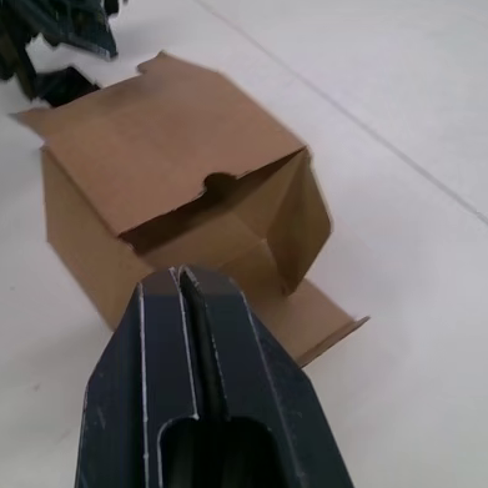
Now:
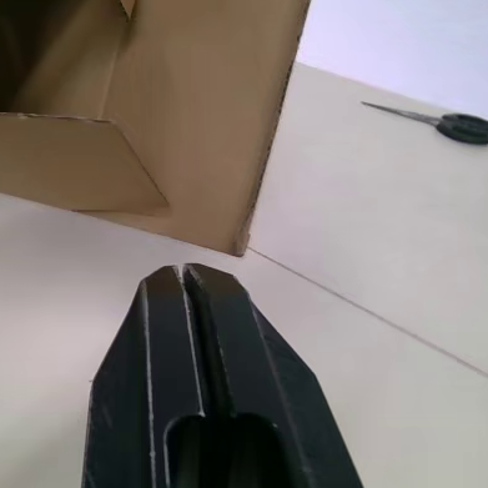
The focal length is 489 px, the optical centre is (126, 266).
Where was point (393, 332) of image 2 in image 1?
out of view
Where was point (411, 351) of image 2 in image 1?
out of view
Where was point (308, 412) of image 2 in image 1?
on the gripper
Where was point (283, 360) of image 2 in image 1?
on the gripper
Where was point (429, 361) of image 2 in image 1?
out of view
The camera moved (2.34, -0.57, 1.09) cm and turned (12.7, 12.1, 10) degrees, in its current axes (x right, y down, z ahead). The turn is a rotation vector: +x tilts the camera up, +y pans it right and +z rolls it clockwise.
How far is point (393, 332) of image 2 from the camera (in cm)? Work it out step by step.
Same point in image 1: out of view, so can't triangulate
Estimated depth ~ 28.0 cm
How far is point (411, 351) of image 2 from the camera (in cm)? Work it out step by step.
Same point in image 1: out of view, so can't triangulate
Estimated depth ~ 27.0 cm
